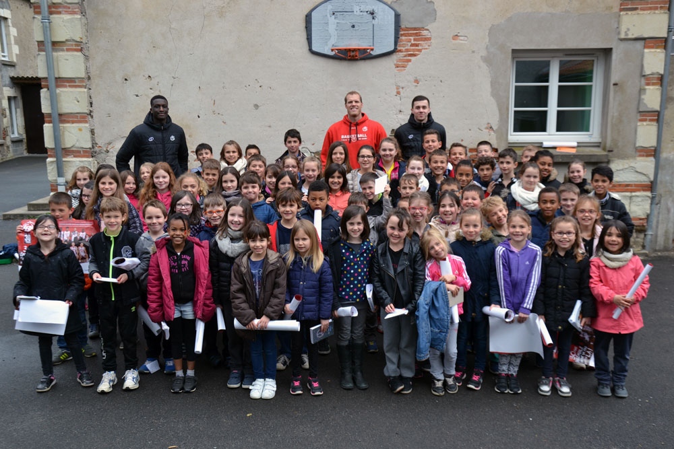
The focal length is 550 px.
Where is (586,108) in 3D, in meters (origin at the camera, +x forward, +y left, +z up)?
(8.30, -3.79, 1.76)

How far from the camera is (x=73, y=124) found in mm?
8148

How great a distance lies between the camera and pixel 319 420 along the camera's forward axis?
391cm

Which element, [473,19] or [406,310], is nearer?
[406,310]

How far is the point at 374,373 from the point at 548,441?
1.50 m

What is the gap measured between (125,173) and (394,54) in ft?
14.1

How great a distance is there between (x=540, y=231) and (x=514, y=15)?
4238 millimetres

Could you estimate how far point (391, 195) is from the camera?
5.81 metres

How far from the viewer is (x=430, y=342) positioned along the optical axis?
418 centimetres

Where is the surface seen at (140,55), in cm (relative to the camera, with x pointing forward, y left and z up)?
(796, 286, 246)

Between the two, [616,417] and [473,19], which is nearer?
[616,417]

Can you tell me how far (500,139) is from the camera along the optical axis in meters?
8.10

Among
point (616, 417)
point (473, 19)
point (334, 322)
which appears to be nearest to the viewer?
point (616, 417)

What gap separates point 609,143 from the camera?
8047 mm

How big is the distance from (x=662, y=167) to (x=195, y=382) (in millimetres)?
7324

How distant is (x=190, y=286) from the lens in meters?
4.29

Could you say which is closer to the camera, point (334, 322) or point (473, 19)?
point (334, 322)

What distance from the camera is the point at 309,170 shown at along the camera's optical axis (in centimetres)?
539

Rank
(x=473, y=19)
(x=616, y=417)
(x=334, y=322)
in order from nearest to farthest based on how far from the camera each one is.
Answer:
(x=616, y=417) < (x=334, y=322) < (x=473, y=19)

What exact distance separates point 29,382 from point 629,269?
4.83m

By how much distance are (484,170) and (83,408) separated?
14.5ft

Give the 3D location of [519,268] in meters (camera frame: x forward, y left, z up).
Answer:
(4.19, -1.40, -0.34)

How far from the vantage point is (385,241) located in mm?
4488
